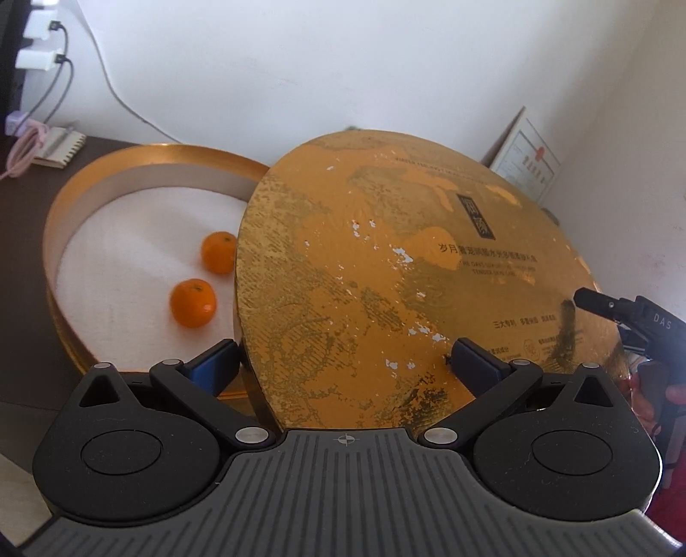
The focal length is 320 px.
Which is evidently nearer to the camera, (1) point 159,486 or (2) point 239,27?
(1) point 159,486

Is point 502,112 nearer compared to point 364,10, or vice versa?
point 364,10

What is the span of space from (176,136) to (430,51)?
530 mm

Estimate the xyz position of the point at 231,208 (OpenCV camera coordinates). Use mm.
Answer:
(-168, -86, 429)

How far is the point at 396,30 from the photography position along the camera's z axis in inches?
19.24

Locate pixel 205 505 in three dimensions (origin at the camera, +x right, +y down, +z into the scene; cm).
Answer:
(-2.4, 3.9, 3.9)

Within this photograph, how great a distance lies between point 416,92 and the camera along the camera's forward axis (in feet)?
2.017

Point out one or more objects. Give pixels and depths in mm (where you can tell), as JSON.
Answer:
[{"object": "round gold lid", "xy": [407, 279]}, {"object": "open round box", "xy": [142, 172], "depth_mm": 329}]

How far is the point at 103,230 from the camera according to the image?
274 millimetres

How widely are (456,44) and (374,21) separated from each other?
207 mm

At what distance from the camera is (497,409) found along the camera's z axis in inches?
2.75

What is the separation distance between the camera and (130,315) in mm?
237

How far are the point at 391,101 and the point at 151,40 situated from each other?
0.487 metres

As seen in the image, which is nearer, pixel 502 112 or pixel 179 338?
pixel 179 338

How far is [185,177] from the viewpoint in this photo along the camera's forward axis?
39.1 centimetres

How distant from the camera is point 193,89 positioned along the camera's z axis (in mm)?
437

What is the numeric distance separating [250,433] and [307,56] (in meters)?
0.589

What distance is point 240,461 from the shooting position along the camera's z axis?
0.051 m
